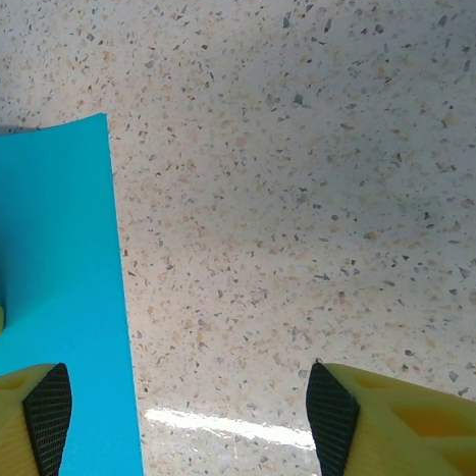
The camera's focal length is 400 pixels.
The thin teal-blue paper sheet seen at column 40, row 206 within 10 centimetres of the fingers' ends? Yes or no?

no

